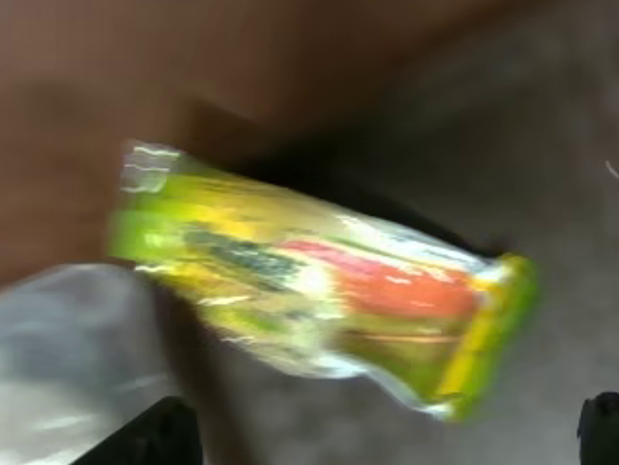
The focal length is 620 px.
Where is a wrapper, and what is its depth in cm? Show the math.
Pixel: (335, 291)
Endpoints: (117, 226), (504, 345)
Size in pixels = √((504 - 117)² + (345 - 226)²) = 405 px
Physical size ≈ 14.5 cm
Distance from the camera = focal length · physical size / size in pixels = 620 · 14.5 / 405 = 22.2 cm
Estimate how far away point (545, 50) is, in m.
0.213
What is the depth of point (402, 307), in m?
0.206
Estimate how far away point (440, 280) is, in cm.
20.5
